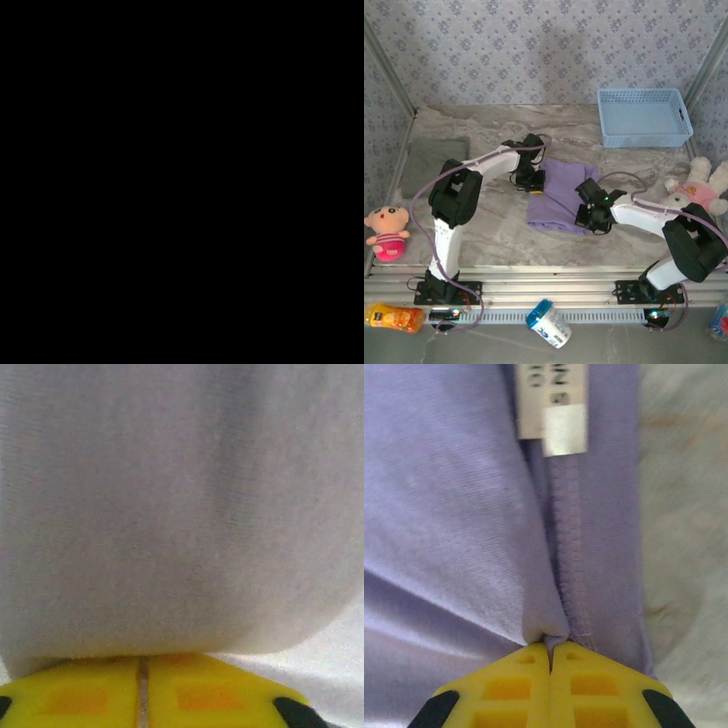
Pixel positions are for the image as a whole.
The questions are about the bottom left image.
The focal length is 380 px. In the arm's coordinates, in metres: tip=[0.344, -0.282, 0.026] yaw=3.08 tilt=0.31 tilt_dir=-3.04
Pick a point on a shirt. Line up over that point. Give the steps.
Shirt: at (210, 476)
Where the gripper would land: (135, 645)
Offset right in the picture ≈ 0.016 m
Offset up in the picture ≈ 0.043 m
Picture right, in the arm's axes = (cos(yaw), sin(yaw)) = (cos(3.08), sin(3.08)) = (-0.998, 0.062)
Picture up, in the arm's axes = (-sin(yaw), cos(yaw)) = (-0.062, -0.998)
Move = offset right · picture right + offset up · picture up = 0.016 · (-0.998, 0.062) + 0.043 · (-0.062, -0.998) = (-0.019, -0.042) m
New position = tip + move = (0.344, -0.282) + (-0.019, -0.042) = (0.325, -0.324) m
Distance to move = √((-0.019)² + (-0.042)²) = 0.046 m
Lined up before the move (within 0.02 m)? 0.046 ≥ 0.02, so no
